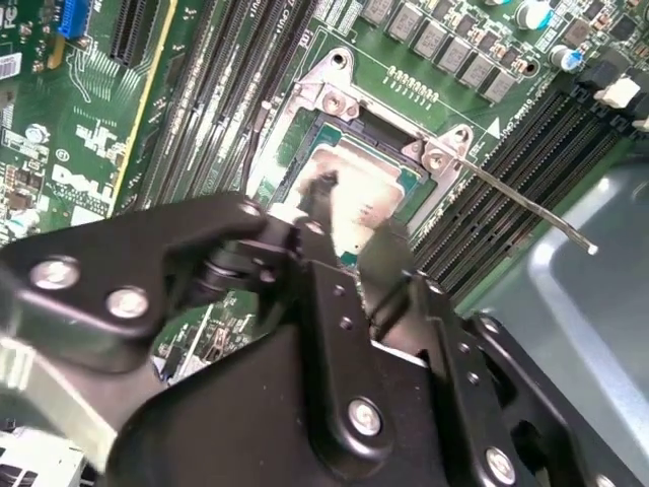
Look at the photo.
Relative to the surface at (128, 164), the surface at (531, 172) is further back by 0.032 m.
The 3D distance between the surface at (297, 187) and the surface at (84, 269) comes to 0.106 m.
Between the surface at (616, 292) and the surface at (448, 208), the greater distance from the camera belongs to the surface at (448, 208).
From the lens, the surface at (239, 92) is about 0.149 m away.
Of the surface at (84, 269) and the surface at (297, 187), the camera is closer to the surface at (84, 269).
